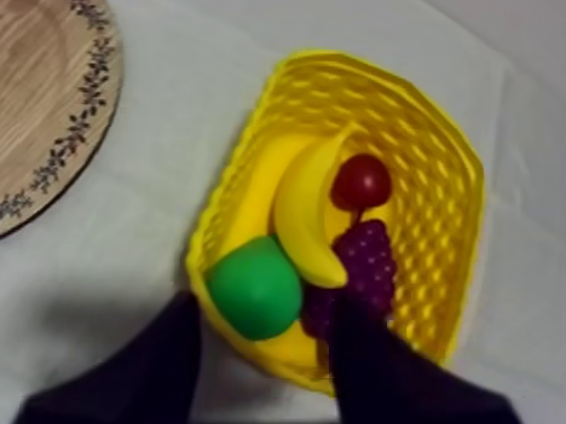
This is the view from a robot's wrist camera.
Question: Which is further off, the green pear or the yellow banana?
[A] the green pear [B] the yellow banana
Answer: [B]

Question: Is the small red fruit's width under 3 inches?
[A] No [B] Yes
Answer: [B]

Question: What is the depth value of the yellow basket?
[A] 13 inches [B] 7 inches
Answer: [A]

